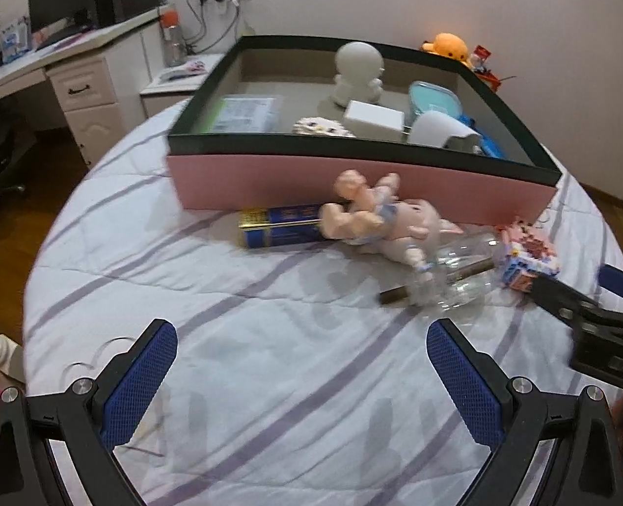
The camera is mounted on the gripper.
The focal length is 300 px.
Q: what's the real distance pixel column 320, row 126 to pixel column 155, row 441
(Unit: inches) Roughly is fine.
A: Roughly 9 in.
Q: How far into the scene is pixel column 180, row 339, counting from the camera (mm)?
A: Roughly 141 mm.
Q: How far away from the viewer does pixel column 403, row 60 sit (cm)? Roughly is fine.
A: Roughly 30 cm.
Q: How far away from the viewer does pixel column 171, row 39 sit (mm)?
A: Roughly 930 mm.
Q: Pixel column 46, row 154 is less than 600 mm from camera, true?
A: No.
